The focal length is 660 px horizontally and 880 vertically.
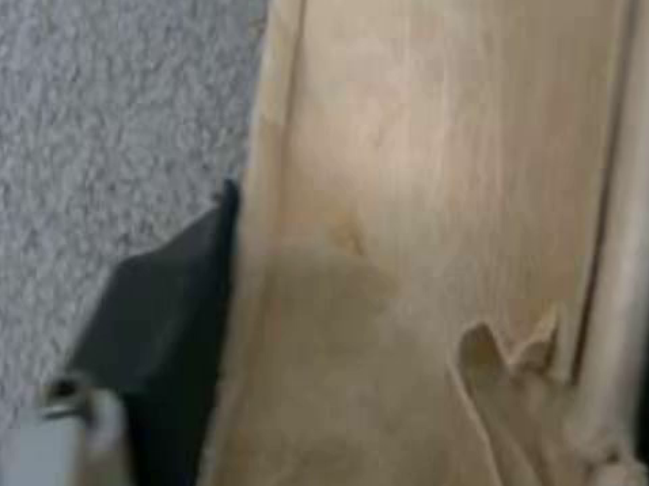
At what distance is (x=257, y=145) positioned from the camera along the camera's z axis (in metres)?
0.129

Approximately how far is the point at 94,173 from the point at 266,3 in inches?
1.81

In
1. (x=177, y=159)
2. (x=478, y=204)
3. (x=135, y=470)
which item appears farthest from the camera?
(x=177, y=159)

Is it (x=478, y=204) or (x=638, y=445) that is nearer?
(x=638, y=445)

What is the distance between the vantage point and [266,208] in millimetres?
128

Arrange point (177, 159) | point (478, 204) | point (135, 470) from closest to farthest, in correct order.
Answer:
point (135, 470) < point (478, 204) < point (177, 159)

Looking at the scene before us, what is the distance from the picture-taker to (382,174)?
127 millimetres

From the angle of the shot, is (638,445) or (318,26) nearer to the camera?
(638,445)

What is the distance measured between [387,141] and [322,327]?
2.9 cm

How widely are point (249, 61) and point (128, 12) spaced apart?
0.028m

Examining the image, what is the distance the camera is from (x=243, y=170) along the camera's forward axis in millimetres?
142

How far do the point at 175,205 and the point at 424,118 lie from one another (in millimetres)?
54

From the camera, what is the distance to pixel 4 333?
14.0cm

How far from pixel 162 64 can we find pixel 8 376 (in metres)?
0.059

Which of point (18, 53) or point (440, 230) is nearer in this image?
point (440, 230)

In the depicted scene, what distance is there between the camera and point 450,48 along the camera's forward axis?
126mm

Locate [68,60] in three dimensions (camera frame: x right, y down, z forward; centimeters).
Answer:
(-5.5, -3.0, 14.7)

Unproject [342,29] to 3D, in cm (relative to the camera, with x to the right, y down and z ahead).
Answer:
(0.4, -3.1, 13.2)

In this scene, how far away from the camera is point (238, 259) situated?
12.5 centimetres

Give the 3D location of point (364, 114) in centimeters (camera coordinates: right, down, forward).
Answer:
(0.8, -1.8, 12.9)

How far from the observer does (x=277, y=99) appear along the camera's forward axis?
131 mm

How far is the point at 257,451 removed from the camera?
0.389ft

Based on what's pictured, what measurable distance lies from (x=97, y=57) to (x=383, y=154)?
0.066 m
